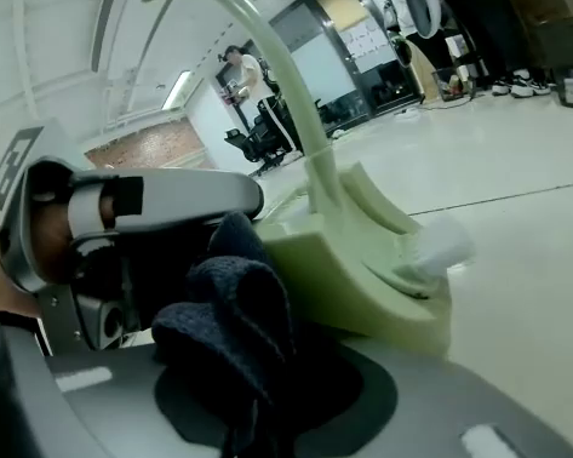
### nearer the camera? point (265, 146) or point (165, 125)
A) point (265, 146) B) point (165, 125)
A)

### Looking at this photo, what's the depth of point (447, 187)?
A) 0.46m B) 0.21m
B)

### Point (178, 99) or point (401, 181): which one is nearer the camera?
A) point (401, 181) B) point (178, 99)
A)

